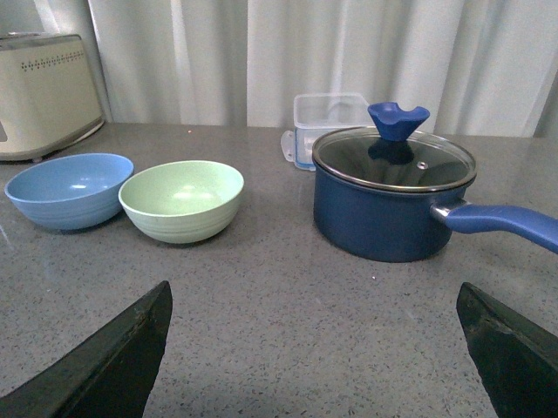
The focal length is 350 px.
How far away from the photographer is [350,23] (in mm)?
630

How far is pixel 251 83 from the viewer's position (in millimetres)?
713

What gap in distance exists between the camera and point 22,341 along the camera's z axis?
0.894 feet

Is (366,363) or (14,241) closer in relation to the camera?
(366,363)

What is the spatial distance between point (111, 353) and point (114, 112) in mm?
823

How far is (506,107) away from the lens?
2.268 ft

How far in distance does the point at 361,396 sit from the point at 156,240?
26.7 cm

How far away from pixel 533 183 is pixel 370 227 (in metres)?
0.36

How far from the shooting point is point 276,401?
0.755ft

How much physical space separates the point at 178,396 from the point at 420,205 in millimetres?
250

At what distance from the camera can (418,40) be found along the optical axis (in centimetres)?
63.4

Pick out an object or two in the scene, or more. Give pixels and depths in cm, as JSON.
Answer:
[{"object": "dark blue pot", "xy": [383, 209], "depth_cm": 32.1}]

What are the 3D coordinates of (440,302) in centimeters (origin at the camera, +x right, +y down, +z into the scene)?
(14.4, 8.0, 30.8)

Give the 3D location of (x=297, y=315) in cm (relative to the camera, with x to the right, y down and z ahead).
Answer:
(1.6, 8.7, 29.4)

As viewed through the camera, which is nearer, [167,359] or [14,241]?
[167,359]

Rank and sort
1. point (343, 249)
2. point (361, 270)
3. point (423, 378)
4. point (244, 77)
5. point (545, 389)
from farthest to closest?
point (244, 77) > point (343, 249) > point (361, 270) > point (423, 378) > point (545, 389)

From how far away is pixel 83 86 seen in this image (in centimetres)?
69.1

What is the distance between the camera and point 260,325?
28.6 centimetres
